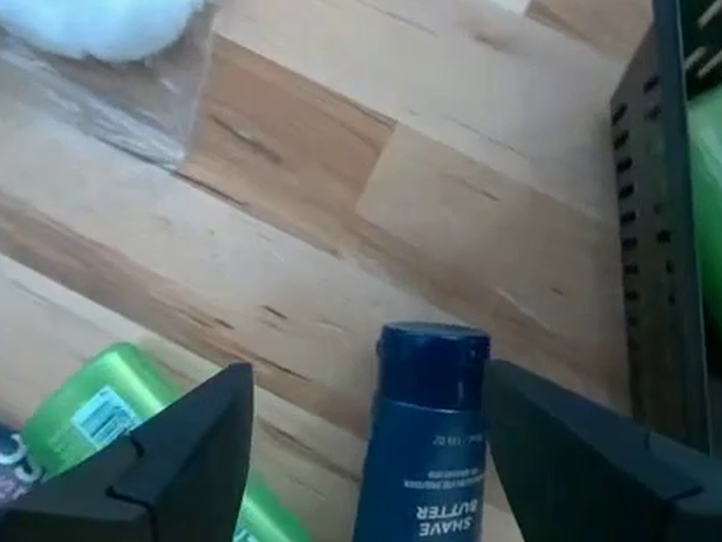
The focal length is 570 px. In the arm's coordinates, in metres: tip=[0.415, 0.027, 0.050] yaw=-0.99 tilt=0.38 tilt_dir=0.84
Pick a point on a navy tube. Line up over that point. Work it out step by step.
Navy tube: at (426, 459)
Where the gripper would land: (379, 357)
Offset right in the image ≈ 0.012 m
Offset up in the image ≈ -0.024 m
Image right, in the arm's axes = (cos(yaw), sin(yaw)) = (cos(-0.99), sin(-0.99)) = (0.549, -0.836)
Image up, in the arm's axes = (-sin(yaw), cos(yaw)) = (0.836, 0.549)
Move = offset right * image right + offset up * image up = 0.012 * (0.549, -0.836) + (-0.024) * (0.836, 0.549) = (-0.013, -0.023) m
Target = tip + move = (0.415, 0.027) + (-0.013, -0.023) = (0.402, 0.004) m
Distance to move = sqrt((-0.013)^2 + (-0.023)^2) = 0.026 m
Lined up to begin with (within 0.02 m)? 0.026 >= 0.02, so no
